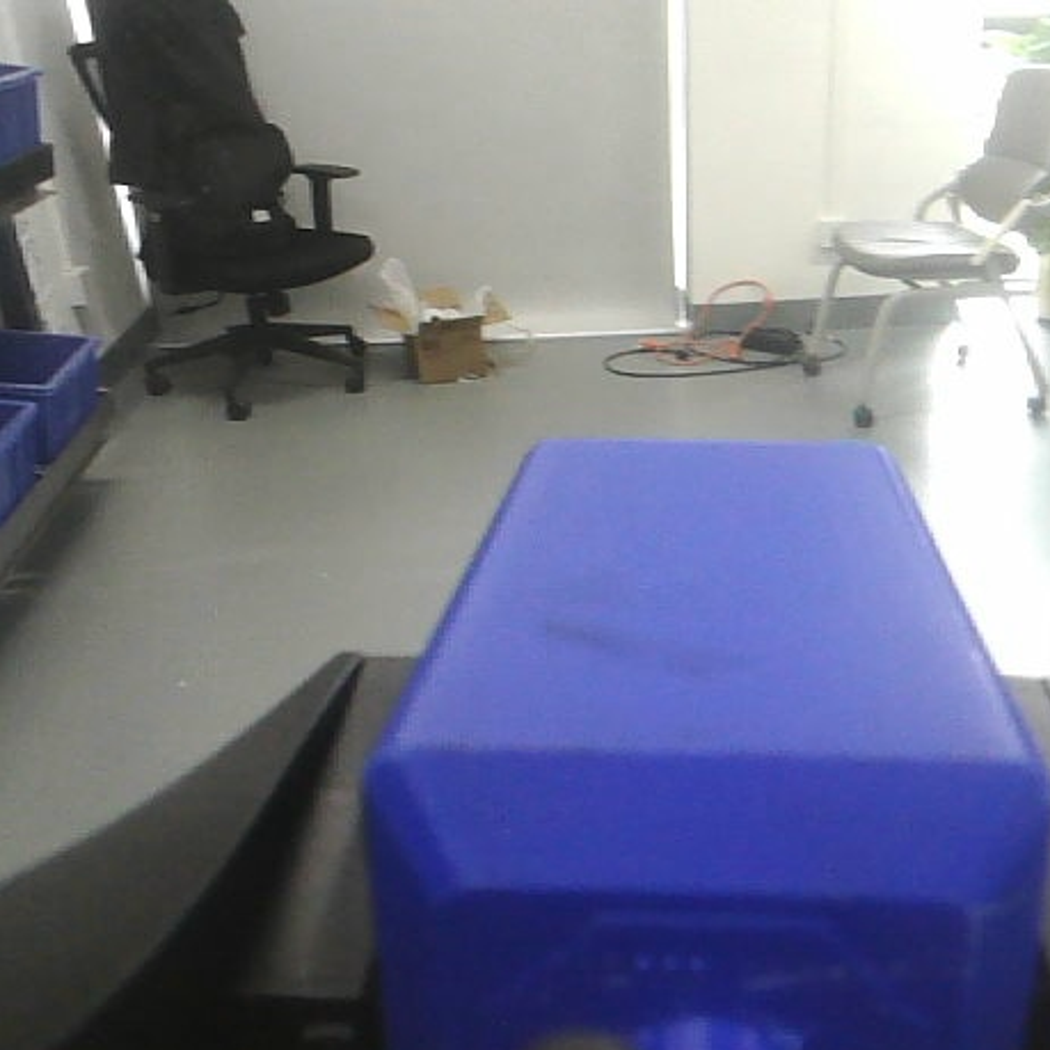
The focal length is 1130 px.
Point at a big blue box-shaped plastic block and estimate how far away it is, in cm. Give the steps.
Location: (705, 788)
Edge pixels: (367, 768), (1044, 768)
Span in pixels = 1044 - 367 = 677 px
True span ≈ 4.2 cm
Depth = focal length * true span / span in pixels = 1130 * 4.2 / 677 = 7.0 cm
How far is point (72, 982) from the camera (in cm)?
6.2
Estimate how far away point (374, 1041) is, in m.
0.075
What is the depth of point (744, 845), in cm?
6.8
